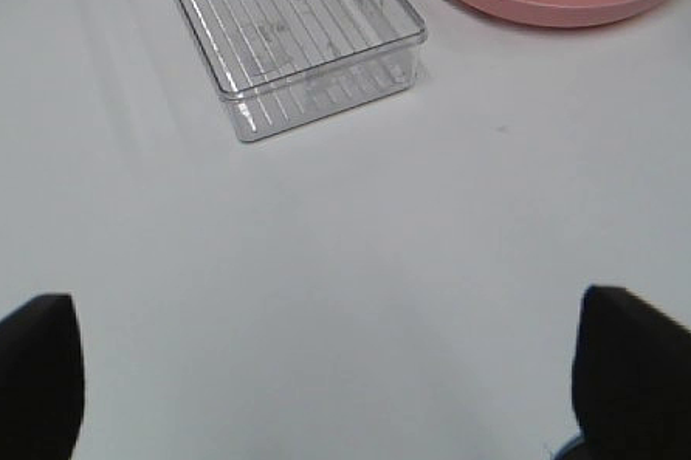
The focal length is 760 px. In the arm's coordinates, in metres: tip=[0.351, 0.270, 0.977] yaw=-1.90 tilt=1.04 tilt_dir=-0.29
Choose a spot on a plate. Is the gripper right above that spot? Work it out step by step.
Plate: at (592, 5)
Going straight down, the gripper lands: below the picture
Gap right in the picture ≈ 0.164 m
Gap up in the picture ≈ 0.332 m
Picture right, in the arm's axes = (cos(yaw), sin(yaw)) = (cos(-1.90), sin(-1.90)) = (-0.323, -0.946)
Picture up, in the arm's axes = (-sin(yaw), cos(yaw)) = (0.946, -0.323)
Move = gap right · picture right + gap up · picture up = 0.164 · (-0.323, -0.946) + 0.332 · (0.946, -0.323) = (0.261, -0.262) m
Target = tip + move = (0.351, 0.270) + (0.261, -0.262) = (0.612, 0.008) m
Length of the move = √(0.261² + (-0.262)²) = 0.370 m
Lined up (within 0.02 m)? 0.370 ≥ 0.02, so no
